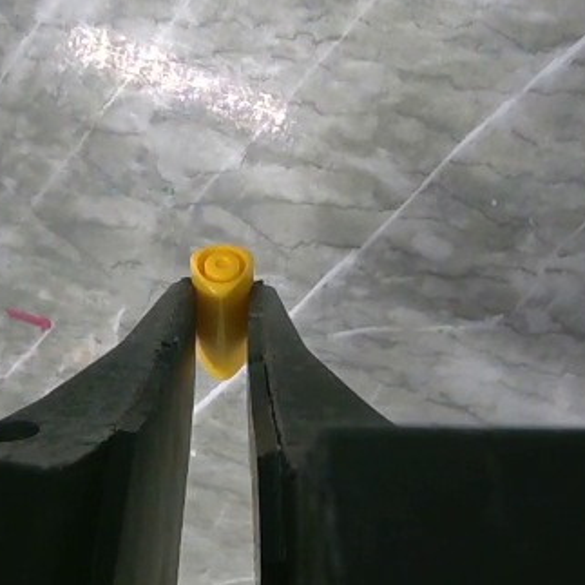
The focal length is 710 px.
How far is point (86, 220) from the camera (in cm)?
21.0
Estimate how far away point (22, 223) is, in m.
0.218
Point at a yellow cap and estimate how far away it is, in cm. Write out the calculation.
Position in the image: (220, 270)
Opposite edges: (221, 247), (221, 379)
Apparent span = 379 - 247 = 132 px
Real span: about 2.9 cm
Depth = focal length * real span / apparent span = 710 * 2.9 / 132 = 15.6 cm
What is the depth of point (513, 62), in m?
0.161
